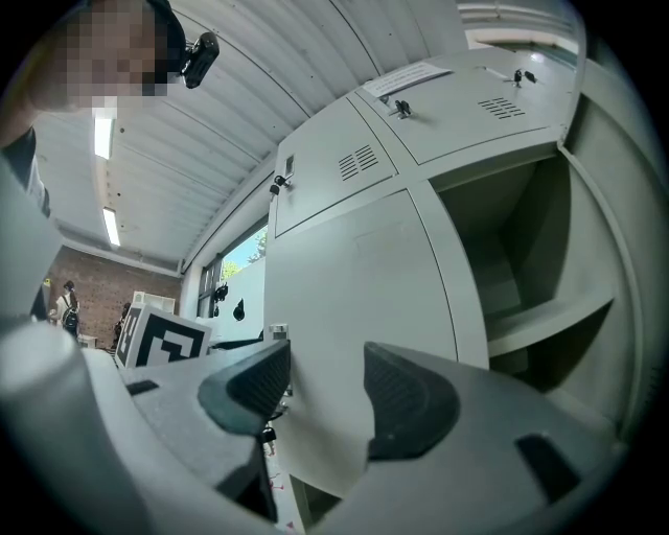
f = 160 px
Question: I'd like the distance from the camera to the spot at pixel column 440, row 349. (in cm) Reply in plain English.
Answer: I'd say 12.3cm.

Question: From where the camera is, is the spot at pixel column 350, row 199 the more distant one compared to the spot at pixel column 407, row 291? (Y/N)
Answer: Y.

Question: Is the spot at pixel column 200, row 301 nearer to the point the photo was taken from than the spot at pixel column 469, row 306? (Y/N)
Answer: N.

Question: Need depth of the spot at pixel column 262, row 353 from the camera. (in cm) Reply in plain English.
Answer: Approximately 7.5cm.

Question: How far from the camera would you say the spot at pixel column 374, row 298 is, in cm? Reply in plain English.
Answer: Estimated at 17.6cm.

